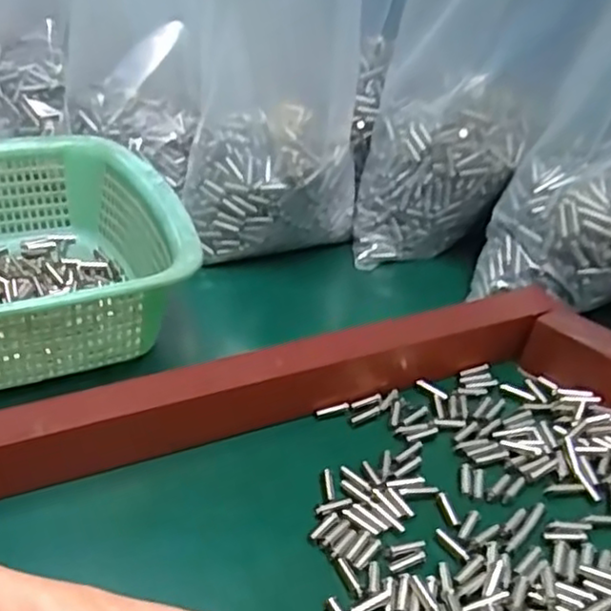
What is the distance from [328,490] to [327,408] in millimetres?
68

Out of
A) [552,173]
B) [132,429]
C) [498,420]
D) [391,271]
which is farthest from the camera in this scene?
[391,271]

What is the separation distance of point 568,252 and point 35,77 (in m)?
0.47

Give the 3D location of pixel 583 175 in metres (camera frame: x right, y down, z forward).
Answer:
(0.170, -0.073, 0.482)

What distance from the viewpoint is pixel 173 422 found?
1.149ft

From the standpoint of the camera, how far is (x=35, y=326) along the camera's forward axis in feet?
1.18

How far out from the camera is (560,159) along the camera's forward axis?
51.0 cm

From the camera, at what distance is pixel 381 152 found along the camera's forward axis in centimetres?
57.0

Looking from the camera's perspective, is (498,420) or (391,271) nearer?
(498,420)

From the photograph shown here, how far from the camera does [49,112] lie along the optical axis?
0.62 meters

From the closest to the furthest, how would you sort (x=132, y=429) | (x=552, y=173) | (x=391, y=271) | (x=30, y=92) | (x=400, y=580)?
(x=400, y=580), (x=132, y=429), (x=552, y=173), (x=391, y=271), (x=30, y=92)

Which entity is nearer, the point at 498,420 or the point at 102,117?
the point at 498,420

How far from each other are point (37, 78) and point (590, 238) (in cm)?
47.6

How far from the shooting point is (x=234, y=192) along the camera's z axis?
51.6cm

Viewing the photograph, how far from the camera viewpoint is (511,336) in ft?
1.48

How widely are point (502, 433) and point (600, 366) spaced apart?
76 millimetres

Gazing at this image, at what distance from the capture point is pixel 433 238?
57.0 cm

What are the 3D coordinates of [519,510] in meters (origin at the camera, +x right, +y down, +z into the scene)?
(0.110, 0.109, 0.353)

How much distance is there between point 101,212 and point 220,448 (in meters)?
0.25

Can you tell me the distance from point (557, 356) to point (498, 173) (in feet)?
0.50

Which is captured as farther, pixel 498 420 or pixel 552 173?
pixel 552 173

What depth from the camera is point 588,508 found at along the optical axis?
1.184 ft

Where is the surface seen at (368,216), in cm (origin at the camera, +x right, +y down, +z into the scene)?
(4.5, -6.3, 57.1)
